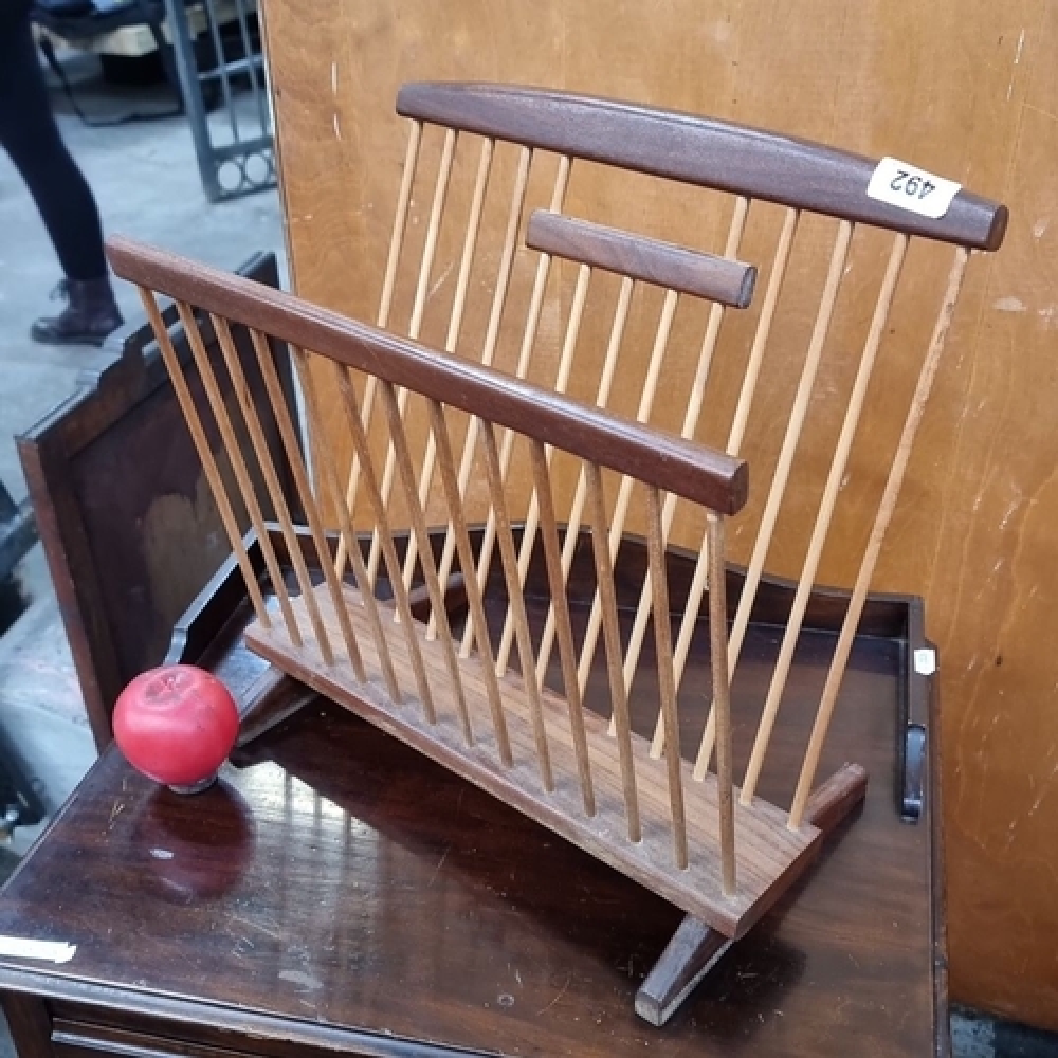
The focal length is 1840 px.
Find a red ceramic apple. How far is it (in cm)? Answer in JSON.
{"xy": [176, 724], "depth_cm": 126.8}
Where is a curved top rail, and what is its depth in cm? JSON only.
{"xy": [443, 375], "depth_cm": 104.2}
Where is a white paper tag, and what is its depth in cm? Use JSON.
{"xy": [913, 189], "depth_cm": 109.2}
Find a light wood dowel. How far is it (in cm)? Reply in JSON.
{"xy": [874, 540], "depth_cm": 111.8}
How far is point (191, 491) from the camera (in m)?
1.769
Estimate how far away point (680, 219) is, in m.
1.464
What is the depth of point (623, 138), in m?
1.209
